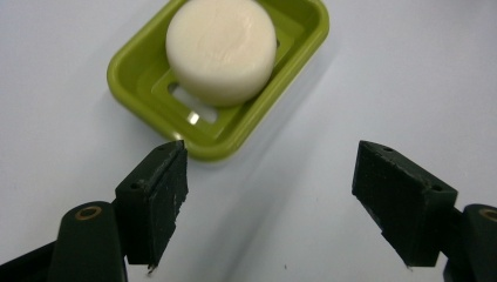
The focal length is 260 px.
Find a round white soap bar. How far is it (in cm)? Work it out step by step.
Pixel: (222, 34)
Edge pixels: (167, 53), (274, 53)
Apparent span = 274 - 167 = 107 px
True span ≈ 6.2 cm
Depth = focal length × true span / apparent span = 260 × 6.2 / 107 = 15.1 cm
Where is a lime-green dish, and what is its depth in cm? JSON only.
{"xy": [140, 76], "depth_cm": 16.8}
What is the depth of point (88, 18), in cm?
20.5
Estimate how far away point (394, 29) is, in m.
0.204
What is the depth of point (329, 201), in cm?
16.9
